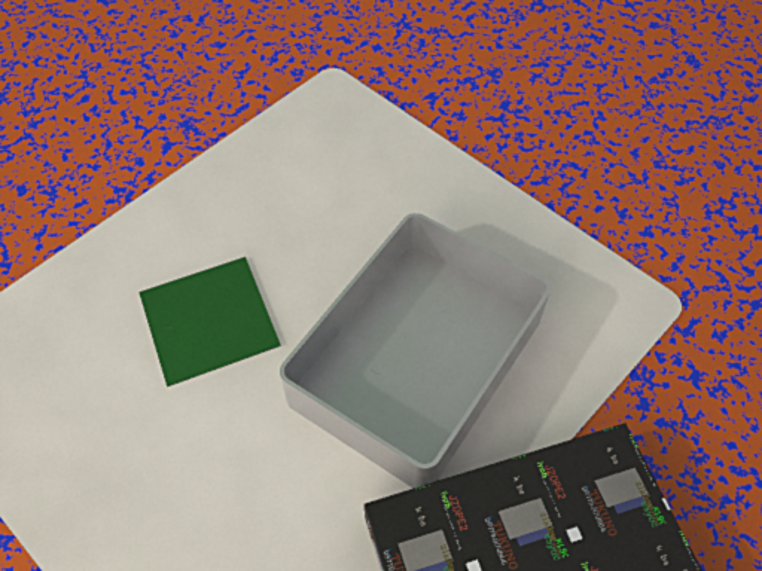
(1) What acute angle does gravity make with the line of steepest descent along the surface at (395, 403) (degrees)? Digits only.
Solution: 90
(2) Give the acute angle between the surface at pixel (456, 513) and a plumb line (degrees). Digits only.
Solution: 90
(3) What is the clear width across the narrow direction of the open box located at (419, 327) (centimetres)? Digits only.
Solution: 10.1
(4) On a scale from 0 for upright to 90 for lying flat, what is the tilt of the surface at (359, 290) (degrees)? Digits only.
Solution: 1
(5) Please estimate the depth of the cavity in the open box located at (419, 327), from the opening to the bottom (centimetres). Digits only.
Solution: 3.5
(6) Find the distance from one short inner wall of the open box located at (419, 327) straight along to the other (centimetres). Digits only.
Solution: 14.1
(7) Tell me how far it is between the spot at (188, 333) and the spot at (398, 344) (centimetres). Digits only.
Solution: 13.5
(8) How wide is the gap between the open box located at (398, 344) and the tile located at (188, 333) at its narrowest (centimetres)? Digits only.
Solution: 2.3
